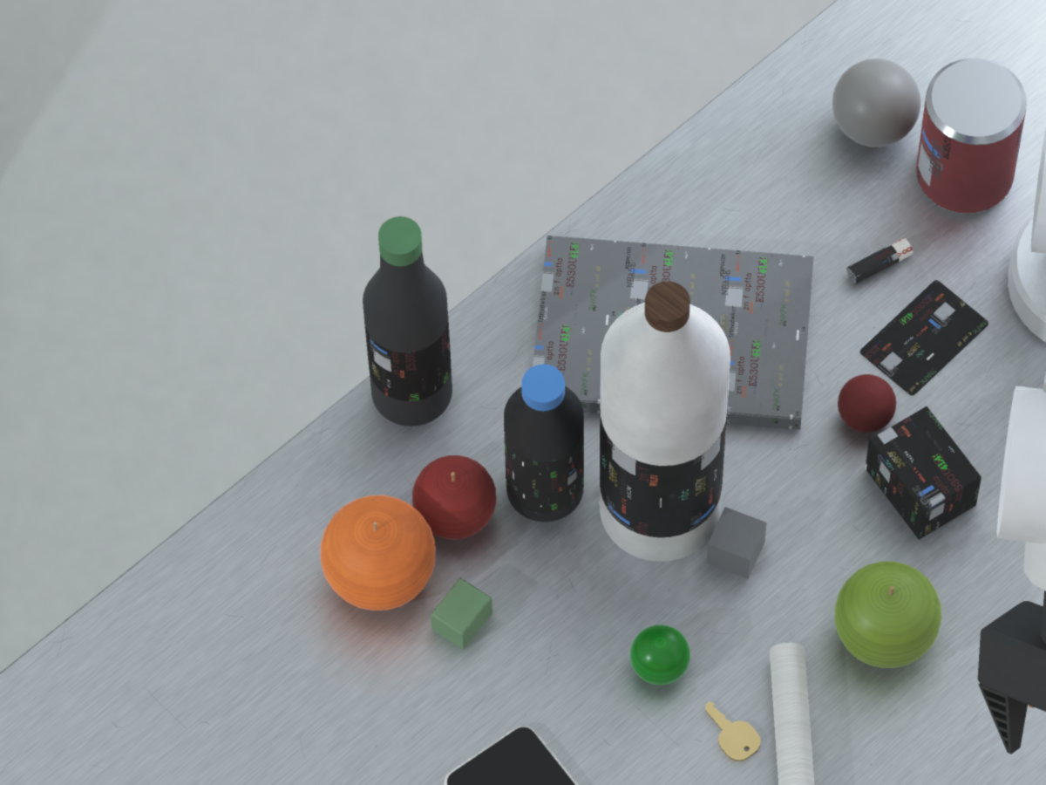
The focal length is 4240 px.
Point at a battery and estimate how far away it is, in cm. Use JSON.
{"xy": [879, 261], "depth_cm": 315.7}
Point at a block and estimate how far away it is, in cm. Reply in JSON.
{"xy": [736, 542], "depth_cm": 303.1}
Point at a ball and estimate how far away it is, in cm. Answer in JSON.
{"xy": [866, 403], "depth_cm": 307.2}
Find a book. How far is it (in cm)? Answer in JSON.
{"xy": [715, 283], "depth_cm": 314.6}
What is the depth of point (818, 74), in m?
3.249
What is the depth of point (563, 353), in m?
3.121
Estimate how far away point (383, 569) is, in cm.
298.6
